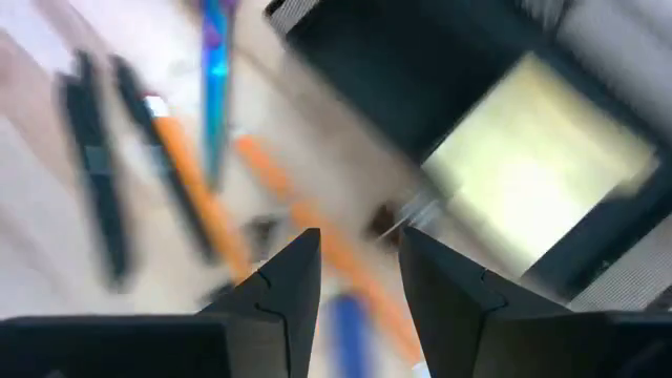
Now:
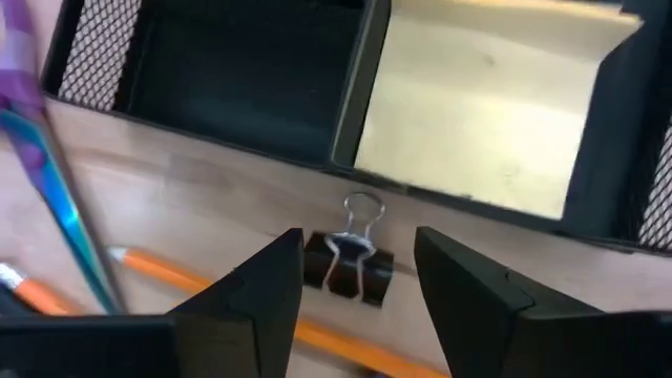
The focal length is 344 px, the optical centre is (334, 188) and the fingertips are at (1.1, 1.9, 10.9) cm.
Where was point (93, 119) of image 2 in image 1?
[264, 33]
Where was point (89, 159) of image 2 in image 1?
[246, 59]
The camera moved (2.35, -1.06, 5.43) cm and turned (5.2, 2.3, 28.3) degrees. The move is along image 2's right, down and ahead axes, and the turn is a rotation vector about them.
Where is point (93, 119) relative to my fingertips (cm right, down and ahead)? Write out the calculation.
In image 1: (264, 33)
Lens distortion: small
Corrected for the turn = (264, 33) rotated by (-5.2, -2.3, -28.3) degrees = (196, 120)
Shift in x = 196 - 93 = 103 px
Pixels from centre = 196 - 334 = -138 px
Depth = (focal length * move right - pixels from centre * move ahead) / shift = (344 * 2.35 - (-138) * 5.43) / 103 = (808.4 - (-749.34)) / 103 = 1557.74 / 103 = 15.1 cm
Right of the camera = (x - centre x) * depth / focal length = (93 - 334) * 15.1 / 344 = -10.6 cm
Down from the camera = (y - centre y) * depth / focal length = (119 - 188) * 15.1 / 344 = -3.0 cm
Offset = (right, down, depth) - fingertips = (-10.6, -3.0, 15.1) - (1.1, 1.9, 10.9) = (-11.7, -4.9, 4.2) cm
If I closed now, would that point be between the fingertips? no
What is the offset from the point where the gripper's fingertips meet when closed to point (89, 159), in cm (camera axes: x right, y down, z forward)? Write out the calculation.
In image 1: (246, 59)
Lens distortion: small
Corrected for the turn = (246, 59) rotated by (-5.2, -2.3, -28.3) degrees = (191, 150)
Shift in x = 191 - 89 = 102 px
Pixels from centre = 191 - 334 = -143 px
Depth = (focal length * move right - pixels from centre * move ahead) / shift = (344 * 2.35 - (-143) * 5.43) / 102 = (808.4 - (-776.49)) / 102 = 1584.89 / 102 = 15.5 cm
Right of the camera: about -11.2 cm
Down from the camera: about -1.4 cm
Offset = (right, down, depth) - fingertips = (-11.2, -1.4, 15.5) - (1.1, 1.9, 10.9) = (-12.3, -3.3, 4.6) cm
If I closed now, would that point be between the fingertips? no
